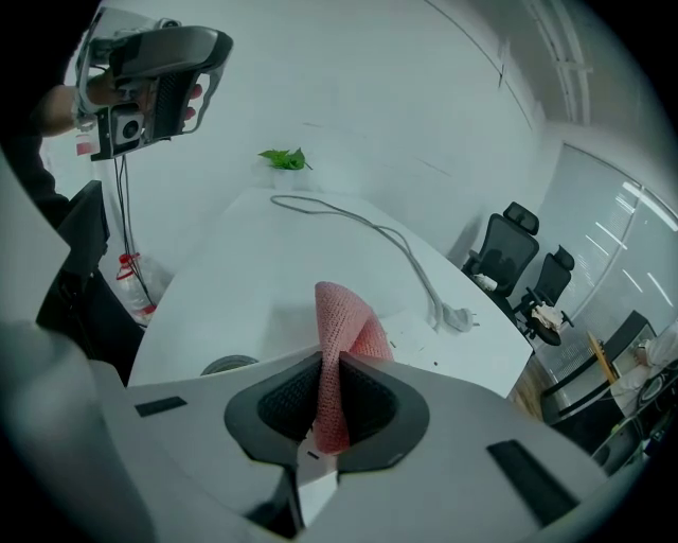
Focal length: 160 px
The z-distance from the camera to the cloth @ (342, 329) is ten centimetres.
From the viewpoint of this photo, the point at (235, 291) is eighteen centimetres away.
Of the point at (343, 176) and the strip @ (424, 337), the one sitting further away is the point at (343, 176).
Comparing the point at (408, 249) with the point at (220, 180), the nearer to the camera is the point at (408, 249).
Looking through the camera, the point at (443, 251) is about one hundred thirty-eight centimetres away.
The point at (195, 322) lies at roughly fourteen centimetres from the camera.
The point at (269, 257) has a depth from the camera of twenty-five centimetres.
